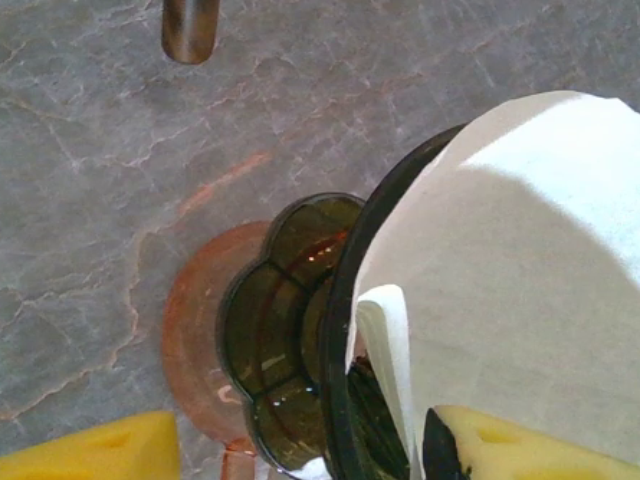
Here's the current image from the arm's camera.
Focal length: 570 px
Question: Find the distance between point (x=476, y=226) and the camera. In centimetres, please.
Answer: That's 14.7 cm.

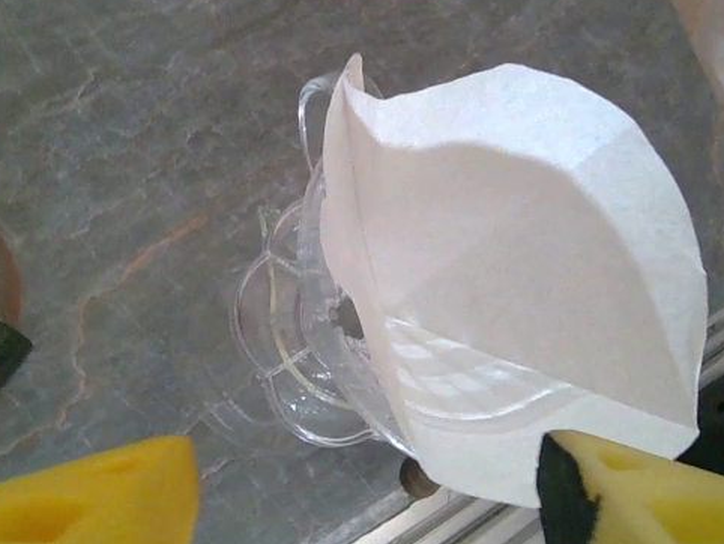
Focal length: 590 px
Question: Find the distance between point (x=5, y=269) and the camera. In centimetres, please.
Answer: That's 27.3 cm.

